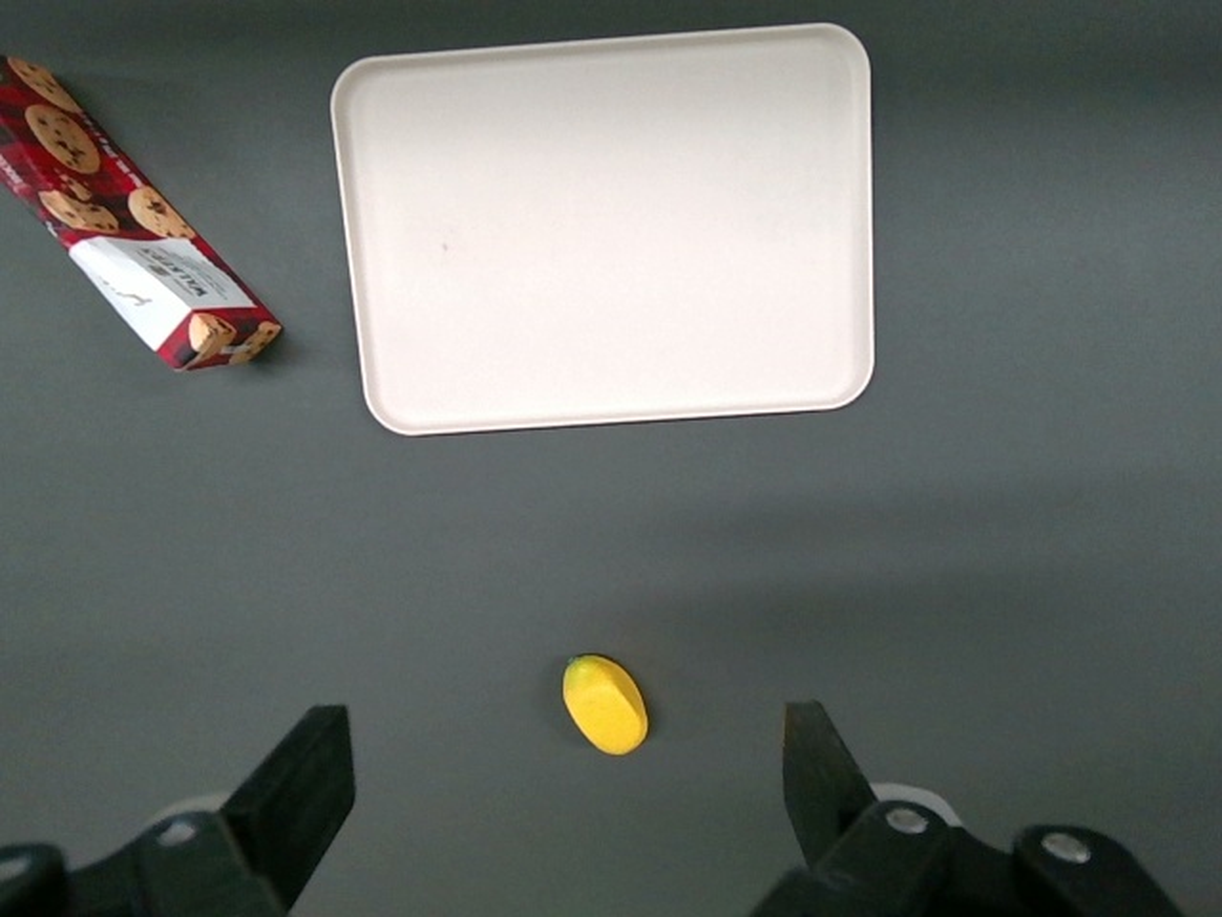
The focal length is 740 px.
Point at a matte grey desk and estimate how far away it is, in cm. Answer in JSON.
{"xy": [993, 574], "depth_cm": 58.0}
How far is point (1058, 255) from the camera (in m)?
0.534
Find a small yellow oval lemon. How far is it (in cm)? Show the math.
Position in the image: (606, 703)
Opposite edges: (573, 660), (637, 746)
Size in pixels = √((637 − 573)² + (746 − 660)²) = 107 px
Actual size ≈ 8.1 cm
Depth = focal length × actual size / size in pixels = 740 × 8.1 / 107 = 56.0 cm
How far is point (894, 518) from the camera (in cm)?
57.3
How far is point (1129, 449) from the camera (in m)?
0.559
